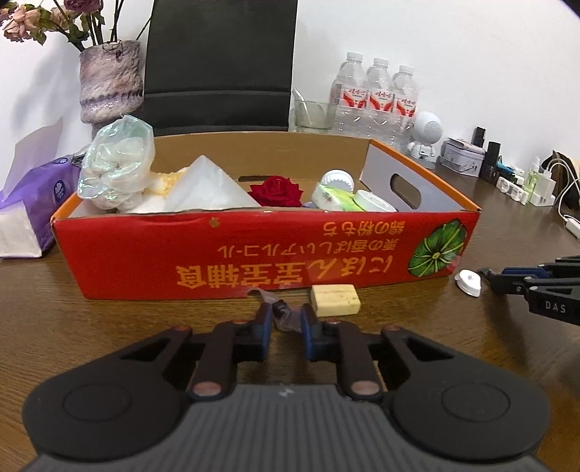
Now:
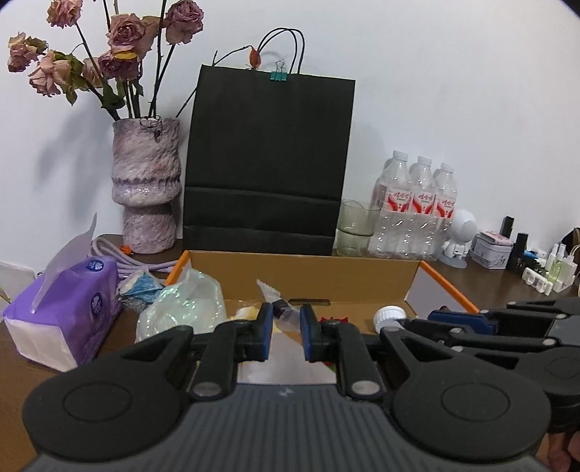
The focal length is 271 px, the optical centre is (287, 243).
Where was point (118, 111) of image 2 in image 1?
[83, 42]
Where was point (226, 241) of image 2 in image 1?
hidden
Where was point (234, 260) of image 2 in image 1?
[185, 141]
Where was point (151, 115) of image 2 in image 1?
[113, 40]
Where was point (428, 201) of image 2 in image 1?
[386, 98]
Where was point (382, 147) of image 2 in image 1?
[337, 51]
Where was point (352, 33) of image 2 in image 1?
out of view
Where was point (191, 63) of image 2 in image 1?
out of view
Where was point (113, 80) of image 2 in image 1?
[78, 19]
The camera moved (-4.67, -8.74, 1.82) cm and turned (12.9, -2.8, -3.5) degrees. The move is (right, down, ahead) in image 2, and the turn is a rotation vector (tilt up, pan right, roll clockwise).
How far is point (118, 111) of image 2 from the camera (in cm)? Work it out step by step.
Match in image 1: (83, 42)
Lens distortion: too large to triangulate
Depth by eye ≈ 36.4 cm
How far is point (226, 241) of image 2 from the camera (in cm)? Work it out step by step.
Match in image 1: hidden, so can't triangulate
Depth by eye ≈ 44.1 cm
